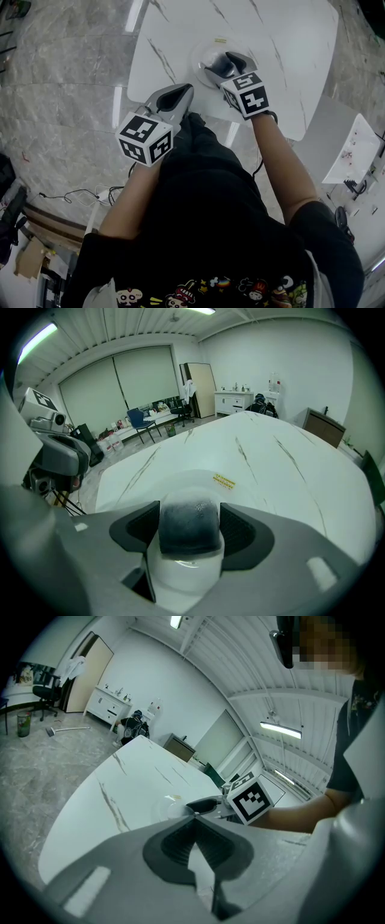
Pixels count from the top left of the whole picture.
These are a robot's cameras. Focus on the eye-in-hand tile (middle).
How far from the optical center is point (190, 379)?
2309 mm

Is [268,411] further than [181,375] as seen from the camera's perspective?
No

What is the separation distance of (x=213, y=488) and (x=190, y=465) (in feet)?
0.215

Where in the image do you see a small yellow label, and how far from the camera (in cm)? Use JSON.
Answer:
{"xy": [223, 481], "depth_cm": 14.0}

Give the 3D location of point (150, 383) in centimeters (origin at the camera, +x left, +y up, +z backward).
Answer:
(130.1, 247.0, -225.5)

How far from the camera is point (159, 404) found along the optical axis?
9.408 feet

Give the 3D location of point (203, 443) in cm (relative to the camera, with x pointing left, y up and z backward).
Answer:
(-3.4, 4.6, -23.6)

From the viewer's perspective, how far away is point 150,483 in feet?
0.527

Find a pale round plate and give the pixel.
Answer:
[187, 581]

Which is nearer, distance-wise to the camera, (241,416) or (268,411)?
(241,416)

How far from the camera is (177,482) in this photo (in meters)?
0.156

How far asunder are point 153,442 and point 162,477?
2152 millimetres

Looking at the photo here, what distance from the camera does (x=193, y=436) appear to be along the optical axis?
27.0 centimetres

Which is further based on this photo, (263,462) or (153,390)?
(153,390)

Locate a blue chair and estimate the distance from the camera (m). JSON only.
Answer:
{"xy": [140, 422], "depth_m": 2.001}

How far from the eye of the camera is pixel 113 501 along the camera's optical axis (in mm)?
138

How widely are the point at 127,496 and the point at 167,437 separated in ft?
7.398

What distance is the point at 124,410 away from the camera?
2.303m

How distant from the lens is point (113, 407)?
2046 mm

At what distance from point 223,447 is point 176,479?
5.13 inches
